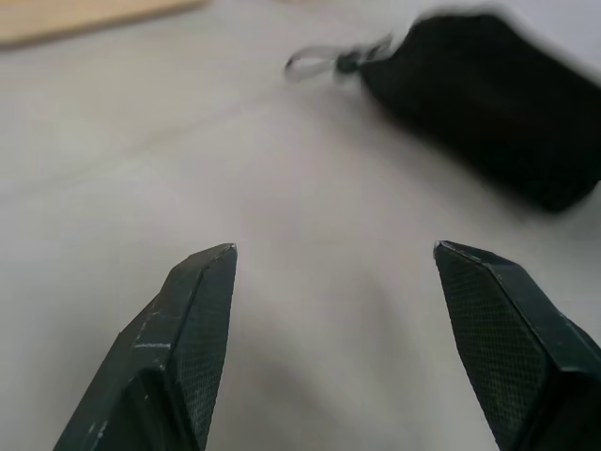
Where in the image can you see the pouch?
(480, 103)

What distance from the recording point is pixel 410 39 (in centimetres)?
21.2

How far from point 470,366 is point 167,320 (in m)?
0.065

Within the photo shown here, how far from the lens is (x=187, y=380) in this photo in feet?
0.203

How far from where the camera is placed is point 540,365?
58 millimetres

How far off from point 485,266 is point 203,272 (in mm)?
59

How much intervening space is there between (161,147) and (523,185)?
17.7 centimetres

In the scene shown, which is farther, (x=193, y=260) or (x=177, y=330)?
(x=193, y=260)

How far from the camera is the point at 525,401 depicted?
6.1cm

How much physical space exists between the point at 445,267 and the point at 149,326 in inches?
2.82

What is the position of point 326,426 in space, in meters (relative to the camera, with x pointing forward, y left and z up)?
(0.084, -0.006, -0.046)

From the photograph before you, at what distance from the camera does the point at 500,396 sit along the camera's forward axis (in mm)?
68

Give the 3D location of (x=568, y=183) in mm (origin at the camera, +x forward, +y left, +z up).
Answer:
(173, -127, 20)

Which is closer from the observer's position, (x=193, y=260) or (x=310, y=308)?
(x=193, y=260)

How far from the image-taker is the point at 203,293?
0.238 ft

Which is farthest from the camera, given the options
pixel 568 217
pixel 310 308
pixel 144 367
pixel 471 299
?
pixel 568 217

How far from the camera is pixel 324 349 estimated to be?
0.099 m

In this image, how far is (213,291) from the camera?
7.9 cm
